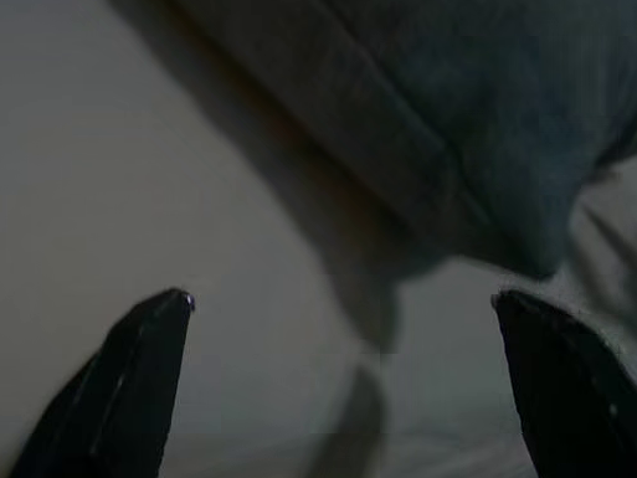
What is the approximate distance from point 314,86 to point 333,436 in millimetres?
110

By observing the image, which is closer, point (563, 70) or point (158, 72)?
point (563, 70)

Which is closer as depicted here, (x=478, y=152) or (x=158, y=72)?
(x=478, y=152)

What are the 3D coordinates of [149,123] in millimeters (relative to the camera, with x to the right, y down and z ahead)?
(-64, -44, 191)

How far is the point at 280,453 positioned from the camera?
140mm

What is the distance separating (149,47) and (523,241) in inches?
7.31

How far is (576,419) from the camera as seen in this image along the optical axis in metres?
0.079

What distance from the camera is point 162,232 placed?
0.155m

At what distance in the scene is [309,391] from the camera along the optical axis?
149 mm

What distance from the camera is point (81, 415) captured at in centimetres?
7.0

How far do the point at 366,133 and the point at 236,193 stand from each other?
5.3 centimetres

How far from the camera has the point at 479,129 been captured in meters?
0.132

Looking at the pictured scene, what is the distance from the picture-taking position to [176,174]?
0.177 m

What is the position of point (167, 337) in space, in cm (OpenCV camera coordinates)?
(-2.9, 1.9, 9.5)

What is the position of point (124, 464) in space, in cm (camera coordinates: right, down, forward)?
(-2.9, 3.4, 7.4)

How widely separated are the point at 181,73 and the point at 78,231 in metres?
0.106

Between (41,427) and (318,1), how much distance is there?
132mm

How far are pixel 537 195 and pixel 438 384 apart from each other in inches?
2.84

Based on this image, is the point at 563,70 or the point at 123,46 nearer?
the point at 563,70

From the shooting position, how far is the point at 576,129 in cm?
12.9

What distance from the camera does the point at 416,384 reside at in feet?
0.537
